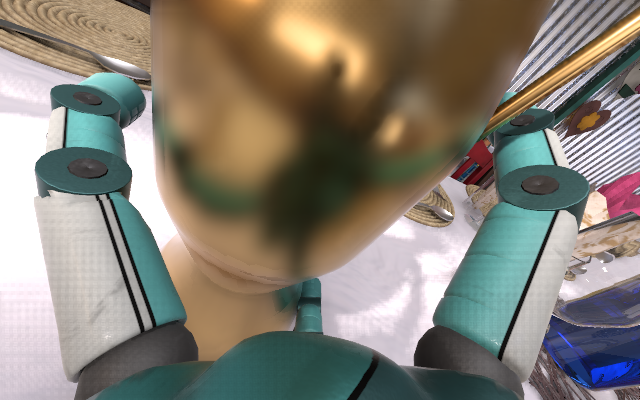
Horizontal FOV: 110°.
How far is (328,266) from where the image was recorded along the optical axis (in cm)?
8.1

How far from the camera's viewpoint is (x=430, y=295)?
30.8cm

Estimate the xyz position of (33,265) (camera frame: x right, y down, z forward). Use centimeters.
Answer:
(-18.7, 4.3, 14.8)

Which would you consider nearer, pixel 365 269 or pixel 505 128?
pixel 505 128

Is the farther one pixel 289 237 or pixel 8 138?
pixel 8 138

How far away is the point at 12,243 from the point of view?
5.95 inches

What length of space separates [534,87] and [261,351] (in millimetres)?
93

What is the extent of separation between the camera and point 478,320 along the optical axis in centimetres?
4.7

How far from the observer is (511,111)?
68 millimetres

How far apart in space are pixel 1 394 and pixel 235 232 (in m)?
0.165

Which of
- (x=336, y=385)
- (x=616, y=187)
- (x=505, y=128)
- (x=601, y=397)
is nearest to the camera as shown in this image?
(x=336, y=385)

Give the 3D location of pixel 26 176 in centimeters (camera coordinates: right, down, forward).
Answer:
(-23.6, -1.9, 18.3)

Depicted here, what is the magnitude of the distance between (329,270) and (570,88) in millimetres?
2364

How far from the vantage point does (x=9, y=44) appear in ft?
0.868

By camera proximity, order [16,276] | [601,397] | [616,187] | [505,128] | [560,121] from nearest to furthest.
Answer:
[505,128]
[16,276]
[616,187]
[601,397]
[560,121]

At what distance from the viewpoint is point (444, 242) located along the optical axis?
1.419 feet

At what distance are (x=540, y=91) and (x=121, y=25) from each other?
642 mm

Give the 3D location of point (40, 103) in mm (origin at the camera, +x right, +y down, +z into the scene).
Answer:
(-290, -100, 235)

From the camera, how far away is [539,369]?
300 millimetres

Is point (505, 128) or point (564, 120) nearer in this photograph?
point (505, 128)

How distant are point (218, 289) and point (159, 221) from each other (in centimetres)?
13.0

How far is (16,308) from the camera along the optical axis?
5.22 inches

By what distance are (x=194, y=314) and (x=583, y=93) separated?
243.5 centimetres
